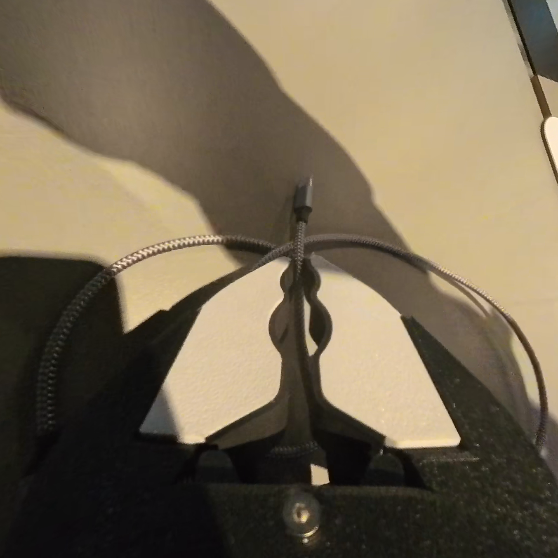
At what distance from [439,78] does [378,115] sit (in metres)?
0.088

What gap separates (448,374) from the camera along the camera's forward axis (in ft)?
0.243

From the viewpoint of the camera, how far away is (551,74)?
348 millimetres

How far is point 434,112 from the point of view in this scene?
0.242 meters

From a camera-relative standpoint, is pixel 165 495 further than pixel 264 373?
No

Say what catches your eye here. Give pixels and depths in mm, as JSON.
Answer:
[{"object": "beige tabletop", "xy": [396, 99], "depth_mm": 226}]

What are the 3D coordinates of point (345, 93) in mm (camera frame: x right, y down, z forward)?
(43, -116, 207)

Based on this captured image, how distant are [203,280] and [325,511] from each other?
10.7 cm

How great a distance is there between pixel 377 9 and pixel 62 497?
0.318 metres

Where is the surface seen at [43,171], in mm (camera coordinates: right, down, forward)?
(-87, -40, 130)

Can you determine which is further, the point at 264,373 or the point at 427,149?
the point at 427,149

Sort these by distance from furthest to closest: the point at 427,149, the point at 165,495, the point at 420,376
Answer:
the point at 427,149, the point at 420,376, the point at 165,495

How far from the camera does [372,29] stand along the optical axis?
0.769ft

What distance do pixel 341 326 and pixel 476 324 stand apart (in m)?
0.161

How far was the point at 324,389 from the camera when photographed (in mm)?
71

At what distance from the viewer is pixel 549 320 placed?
0.236 metres

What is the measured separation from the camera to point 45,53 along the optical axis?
141 mm

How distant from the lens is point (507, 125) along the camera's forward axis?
0.922 feet
